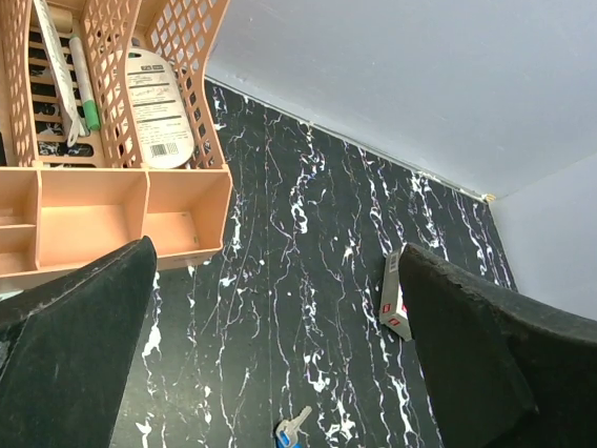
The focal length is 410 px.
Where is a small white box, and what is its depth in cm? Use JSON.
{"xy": [393, 316], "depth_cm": 52.9}
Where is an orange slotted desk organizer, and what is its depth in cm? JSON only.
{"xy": [31, 221], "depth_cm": 30.8}
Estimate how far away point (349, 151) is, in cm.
69.6
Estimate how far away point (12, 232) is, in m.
0.295
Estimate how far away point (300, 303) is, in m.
0.485
